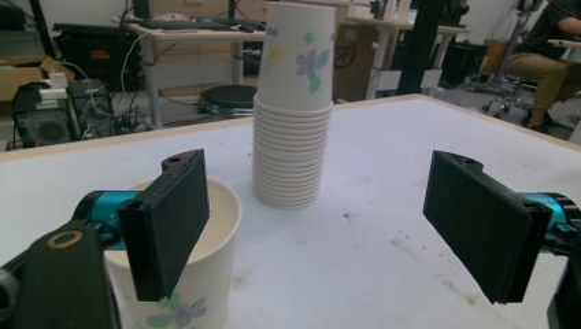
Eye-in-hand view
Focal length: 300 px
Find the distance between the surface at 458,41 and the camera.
Approximately 369.3 centimetres.
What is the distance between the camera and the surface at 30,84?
Roughly 129.3 centimetres.
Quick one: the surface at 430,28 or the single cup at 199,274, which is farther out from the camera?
The surface at 430,28 is the more distant one.
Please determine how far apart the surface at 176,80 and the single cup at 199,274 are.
Best guess: 186.5 centimetres.
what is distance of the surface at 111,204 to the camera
7.7 centimetres.
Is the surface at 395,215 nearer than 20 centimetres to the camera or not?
No.
